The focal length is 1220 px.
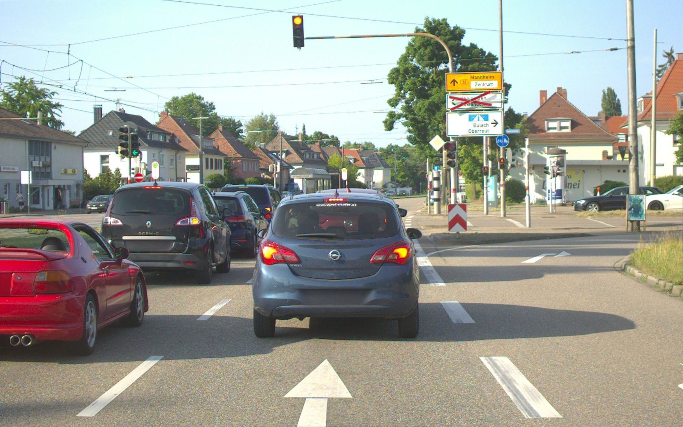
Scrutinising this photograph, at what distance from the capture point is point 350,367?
10.4 meters

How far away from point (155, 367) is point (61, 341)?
827 millimetres

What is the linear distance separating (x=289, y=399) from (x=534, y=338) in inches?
174

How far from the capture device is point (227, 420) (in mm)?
8050

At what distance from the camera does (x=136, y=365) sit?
10.6 m

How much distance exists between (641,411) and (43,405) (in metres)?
4.18

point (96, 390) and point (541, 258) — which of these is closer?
point (96, 390)

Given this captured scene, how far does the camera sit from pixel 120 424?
311 inches

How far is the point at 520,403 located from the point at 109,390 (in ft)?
10.0

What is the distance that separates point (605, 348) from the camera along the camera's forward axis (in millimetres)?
11980

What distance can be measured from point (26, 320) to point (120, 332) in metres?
2.69

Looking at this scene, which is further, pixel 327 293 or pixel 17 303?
pixel 327 293

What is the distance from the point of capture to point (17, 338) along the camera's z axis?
1107cm

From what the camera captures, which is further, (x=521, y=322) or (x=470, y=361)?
(x=521, y=322)

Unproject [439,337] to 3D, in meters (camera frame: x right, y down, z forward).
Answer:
(1.04, 1.33, 12.67)

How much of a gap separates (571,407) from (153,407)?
2.95 metres

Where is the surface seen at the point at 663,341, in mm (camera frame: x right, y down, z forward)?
(3333, 1351, 12518)

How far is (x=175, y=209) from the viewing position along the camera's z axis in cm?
1908

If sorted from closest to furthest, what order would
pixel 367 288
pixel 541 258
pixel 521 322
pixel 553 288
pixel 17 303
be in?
pixel 17 303, pixel 367 288, pixel 521 322, pixel 553 288, pixel 541 258

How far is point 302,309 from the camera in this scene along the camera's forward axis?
11.9 m

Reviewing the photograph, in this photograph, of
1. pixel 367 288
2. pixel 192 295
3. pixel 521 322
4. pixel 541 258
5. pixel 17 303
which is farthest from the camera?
pixel 541 258

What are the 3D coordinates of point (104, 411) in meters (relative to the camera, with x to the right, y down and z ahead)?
(-1.59, 1.36, 8.27)

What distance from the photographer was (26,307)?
33.9 feet
